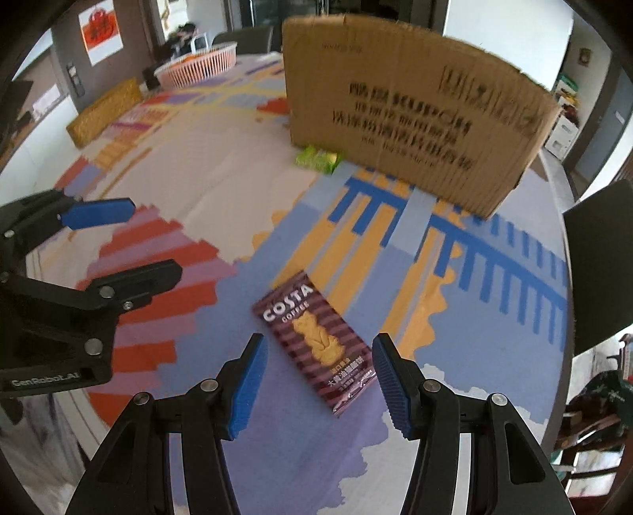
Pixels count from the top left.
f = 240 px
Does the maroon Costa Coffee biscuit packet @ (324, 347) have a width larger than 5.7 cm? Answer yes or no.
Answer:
No
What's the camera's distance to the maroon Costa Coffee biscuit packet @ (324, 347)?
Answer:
About 14.6 cm
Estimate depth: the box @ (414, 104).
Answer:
About 14.7 cm
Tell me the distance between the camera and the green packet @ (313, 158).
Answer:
About 22.8 cm
